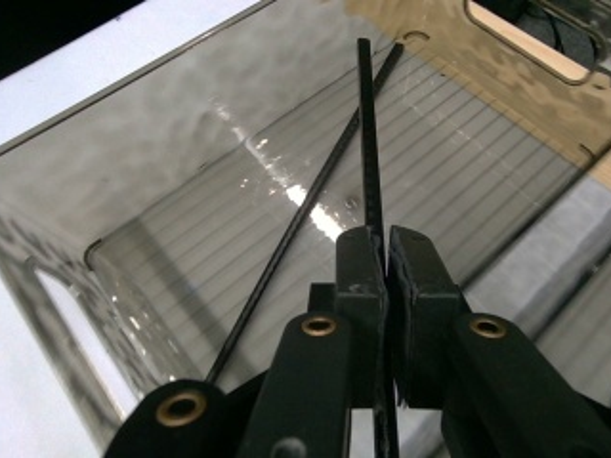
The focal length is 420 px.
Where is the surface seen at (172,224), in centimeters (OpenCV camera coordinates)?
(-7.2, -0.3, 23.3)

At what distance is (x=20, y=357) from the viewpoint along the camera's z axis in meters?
0.212

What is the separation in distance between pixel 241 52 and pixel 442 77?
0.425ft

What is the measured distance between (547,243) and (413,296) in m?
0.172

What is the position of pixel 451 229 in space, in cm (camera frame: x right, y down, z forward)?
(7.7, 0.1, 21.4)

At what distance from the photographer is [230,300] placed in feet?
0.692

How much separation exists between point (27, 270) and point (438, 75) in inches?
9.43

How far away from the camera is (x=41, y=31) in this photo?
0.325 metres

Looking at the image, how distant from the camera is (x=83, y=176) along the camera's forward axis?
0.651 ft

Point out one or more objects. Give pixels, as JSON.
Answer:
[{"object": "chopstick", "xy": [369, 134]}]

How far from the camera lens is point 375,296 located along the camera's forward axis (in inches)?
2.81

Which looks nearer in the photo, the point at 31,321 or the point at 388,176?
the point at 31,321

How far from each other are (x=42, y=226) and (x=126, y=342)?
6.5cm

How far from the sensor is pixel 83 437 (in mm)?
192

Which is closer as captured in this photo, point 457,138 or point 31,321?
point 31,321

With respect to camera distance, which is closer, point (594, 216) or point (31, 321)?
point (31, 321)

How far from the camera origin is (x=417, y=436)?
0.570 feet

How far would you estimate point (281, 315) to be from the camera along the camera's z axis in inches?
8.04
